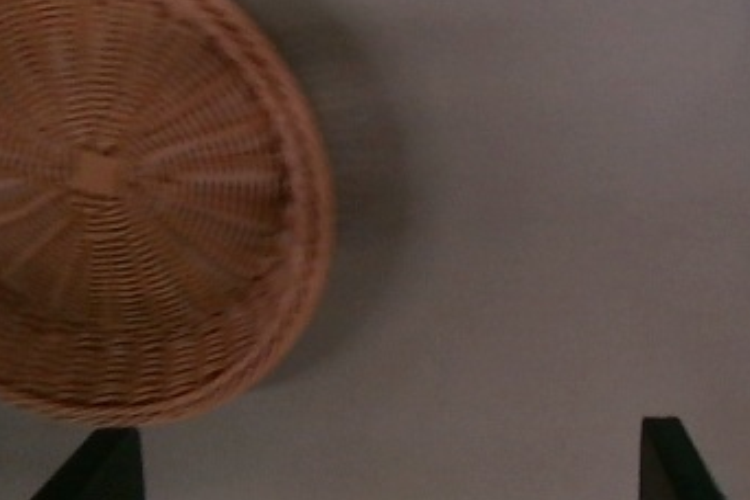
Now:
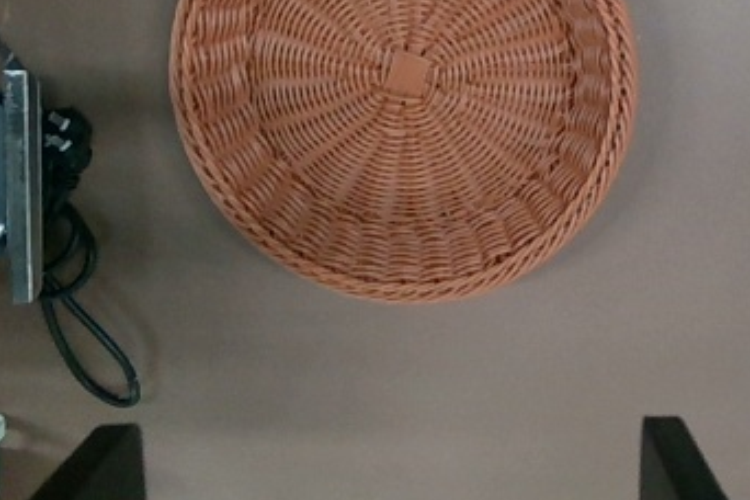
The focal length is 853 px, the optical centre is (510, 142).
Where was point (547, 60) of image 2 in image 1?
[250, 152]
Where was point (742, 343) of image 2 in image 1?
[526, 446]
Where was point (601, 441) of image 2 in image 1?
out of view
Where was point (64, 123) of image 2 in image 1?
out of view
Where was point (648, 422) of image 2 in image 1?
on the gripper
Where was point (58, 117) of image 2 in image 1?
out of view
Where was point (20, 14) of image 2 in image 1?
out of view
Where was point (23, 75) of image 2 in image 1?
out of view
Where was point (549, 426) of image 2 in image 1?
out of view
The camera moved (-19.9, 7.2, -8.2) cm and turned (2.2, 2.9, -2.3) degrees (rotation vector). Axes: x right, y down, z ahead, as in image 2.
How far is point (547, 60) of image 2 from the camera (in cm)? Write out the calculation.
In image 1: (250, 152)
Lens distortion: small
Corrected for the turn = (250, 152) rotated by (-2.2, -2.9, 2.3) degrees = (201, 174)
Shift in x = 201 − 547 = -346 px
Pixels from centre = 201 − 510 = -309 px
Depth = (focal length × move right − pixels from centre × move ahead) / shift = (853 × (-19.9) − (-309) × (-8.2)) / (-346) = (-16974.7 − 2533.8) / (-346) = -19508.5 / (-346) = 56.4 cm
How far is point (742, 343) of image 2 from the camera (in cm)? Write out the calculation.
In image 1: (526, 446)
Lens distortion: small
Corrected for the turn = (526, 446) rotated by (-2.2, -2.9, 2.3) degrees = (470, 483)
Shift in x = 470 − 742 = -272 px
Pixels from centre = 470 − 510 = -40 px
Depth = (focal length × move right − pixels from centre × move ahead) / shift = (853 × (-19.9) − (-40) × (-8.2)) / (-272) = (-16974.7 − 328) / (-272) = -17302.7 / (-272) = 63.6 cm
